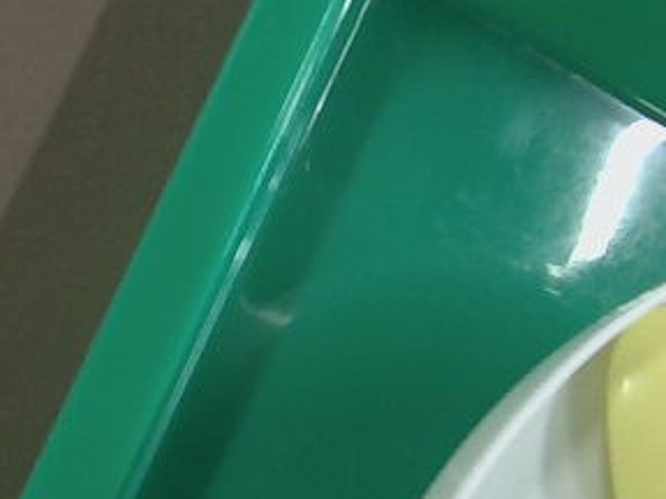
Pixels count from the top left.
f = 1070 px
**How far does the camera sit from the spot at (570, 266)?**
9 in.

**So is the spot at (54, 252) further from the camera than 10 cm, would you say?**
Yes.

